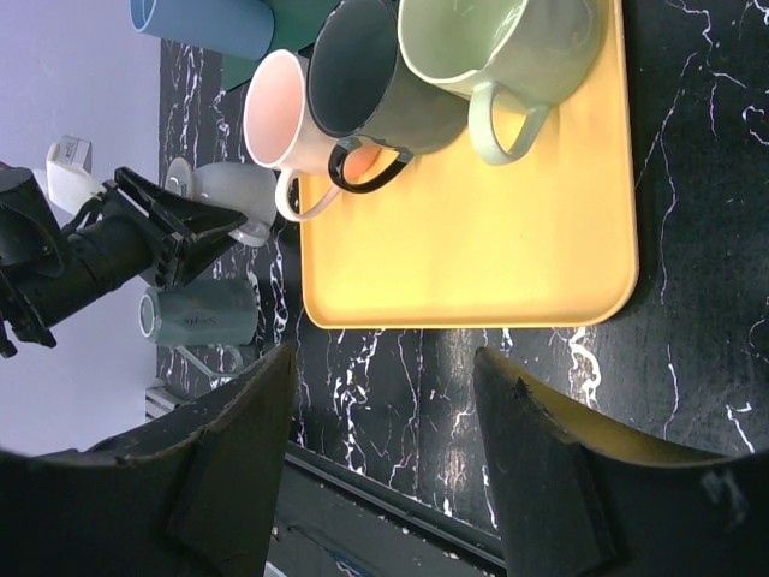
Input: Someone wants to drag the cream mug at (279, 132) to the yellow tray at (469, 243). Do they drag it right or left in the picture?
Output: right
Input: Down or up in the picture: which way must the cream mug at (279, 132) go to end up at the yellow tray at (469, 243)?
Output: down
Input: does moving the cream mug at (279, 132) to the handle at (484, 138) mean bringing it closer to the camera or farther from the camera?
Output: closer
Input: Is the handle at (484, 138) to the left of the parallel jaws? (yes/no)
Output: No
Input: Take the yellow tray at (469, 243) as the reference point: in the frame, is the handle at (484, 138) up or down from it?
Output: up
